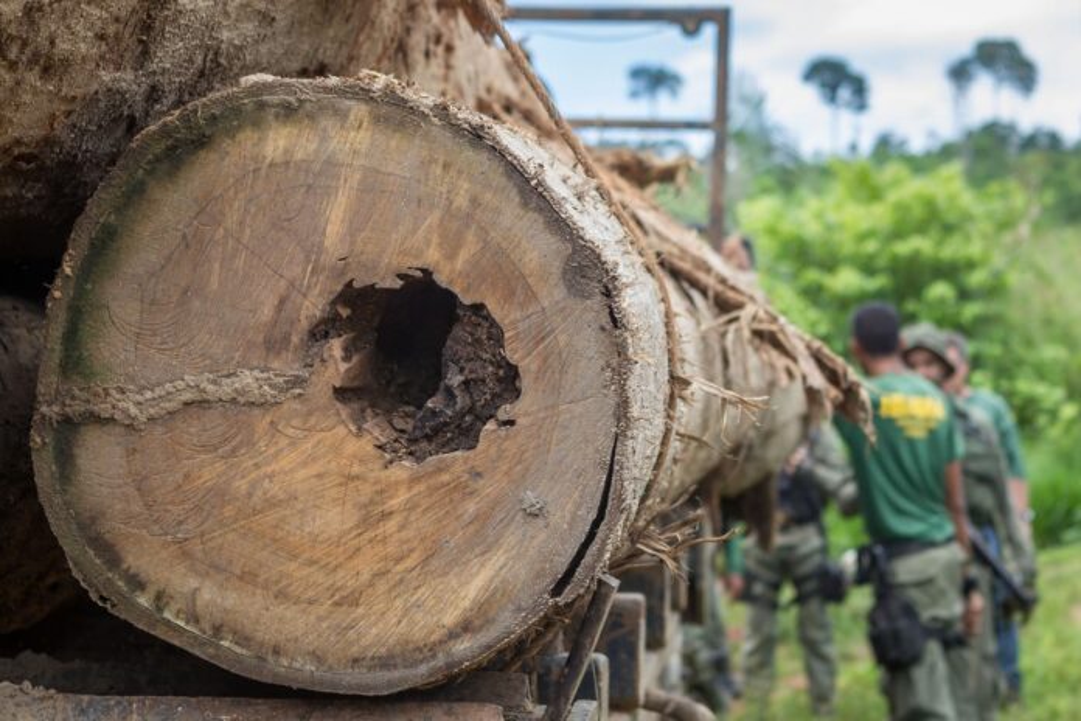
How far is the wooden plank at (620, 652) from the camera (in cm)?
280.1
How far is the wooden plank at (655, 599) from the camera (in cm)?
359.2
